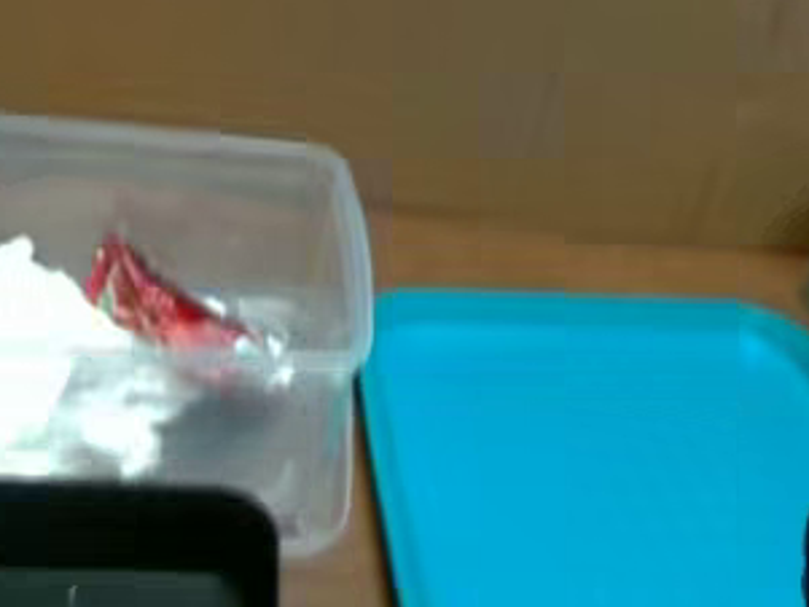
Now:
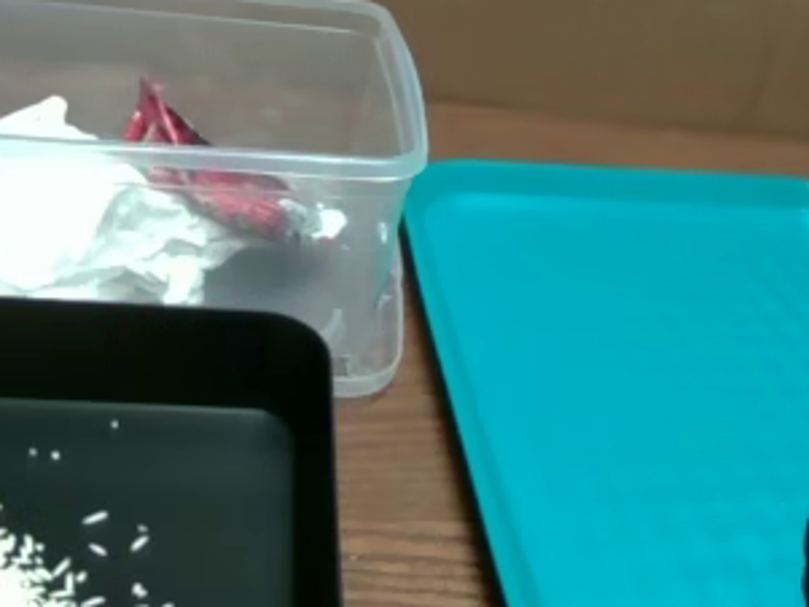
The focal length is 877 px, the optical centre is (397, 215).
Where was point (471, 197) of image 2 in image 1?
[423, 325]
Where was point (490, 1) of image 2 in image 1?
[447, 122]
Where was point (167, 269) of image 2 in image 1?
[127, 434]
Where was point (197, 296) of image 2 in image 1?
[155, 457]
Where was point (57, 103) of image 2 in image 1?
[24, 244]
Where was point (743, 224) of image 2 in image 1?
[681, 349]
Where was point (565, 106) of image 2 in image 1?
[519, 217]
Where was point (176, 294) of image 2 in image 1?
[134, 461]
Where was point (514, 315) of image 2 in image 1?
[458, 459]
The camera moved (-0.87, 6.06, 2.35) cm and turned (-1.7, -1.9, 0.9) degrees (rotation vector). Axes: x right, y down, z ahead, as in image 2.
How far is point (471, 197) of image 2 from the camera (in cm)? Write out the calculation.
In image 1: (423, 325)
Lens distortion: small
Corrected for the turn = (423, 325) rotated by (1.7, 1.9, -0.9) degrees = (454, 298)
Shift in y = 298 - 197 = 101 px
Pixels from centre = 298 - 215 = 83 px
Depth = (focal length * move down - pixels from centre * move ahead) / shift = (877 * 6.06 - 83 * 2.35) / 101 = (5314.62 - 195.05) / 101 = 5119.57 / 101 = 50.7 cm
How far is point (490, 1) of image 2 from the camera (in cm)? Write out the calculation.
In image 1: (447, 122)
Lens distortion: small
Corrected for the turn = (447, 122) rotated by (1.7, 1.9, -0.9) degrees = (475, 94)
Shift in y = 94 - 1 = 93 px
Pixels from centre = 94 - 215 = -121 px
Depth = (focal length * move down - pixels from centre * move ahead) / shift = (877 * 6.06 - (-121) * 2.35) / 93 = (5314.62 - (-284.35)) / 93 = 5598.97 / 93 = 60.2 cm
